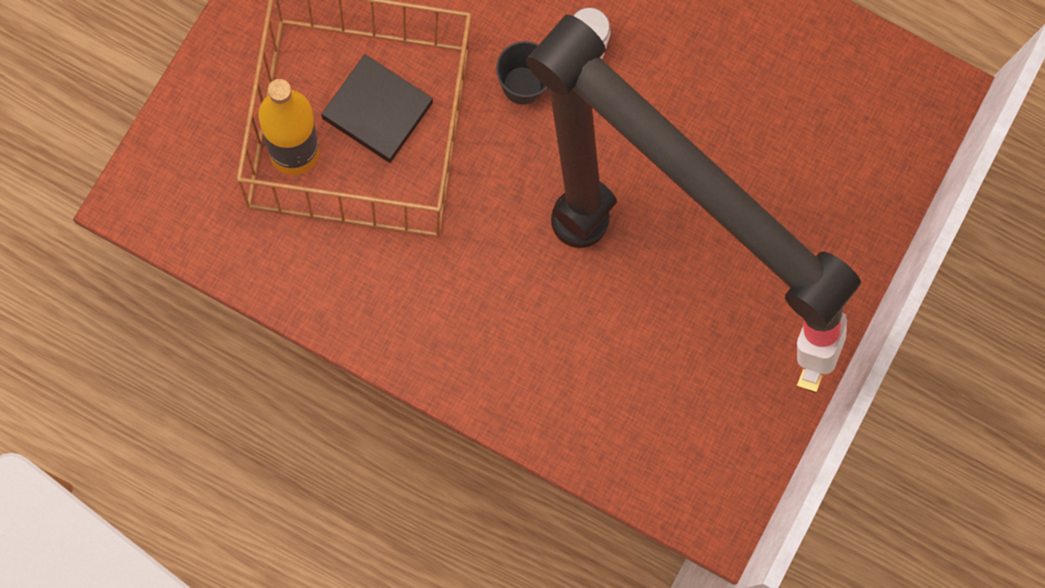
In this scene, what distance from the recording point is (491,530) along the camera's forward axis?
3.446m

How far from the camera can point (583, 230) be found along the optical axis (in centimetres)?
262.0

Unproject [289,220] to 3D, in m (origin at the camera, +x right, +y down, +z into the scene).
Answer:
(-0.350, -0.111, 2.714)

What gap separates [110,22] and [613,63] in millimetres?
1276

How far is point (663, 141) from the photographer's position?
2175 mm

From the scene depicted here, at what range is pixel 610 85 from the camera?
2.154 metres

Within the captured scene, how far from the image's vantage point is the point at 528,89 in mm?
2773

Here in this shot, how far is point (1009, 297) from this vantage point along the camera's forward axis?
11.805 ft

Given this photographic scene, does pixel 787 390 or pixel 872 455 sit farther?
pixel 872 455

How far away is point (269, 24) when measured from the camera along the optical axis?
2.640 m

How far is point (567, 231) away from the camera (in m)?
2.699

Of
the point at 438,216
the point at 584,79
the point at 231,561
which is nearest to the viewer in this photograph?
the point at 584,79

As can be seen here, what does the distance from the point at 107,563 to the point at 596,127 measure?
3.506ft

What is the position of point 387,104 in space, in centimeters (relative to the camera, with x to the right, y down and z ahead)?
(-20.6, -28.7, 273.1)

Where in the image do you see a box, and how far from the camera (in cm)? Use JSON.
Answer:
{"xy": [377, 108], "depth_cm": 272.9}

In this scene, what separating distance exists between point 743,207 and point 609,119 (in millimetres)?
200

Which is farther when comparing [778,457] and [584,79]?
[778,457]

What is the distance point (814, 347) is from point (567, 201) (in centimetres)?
44.3
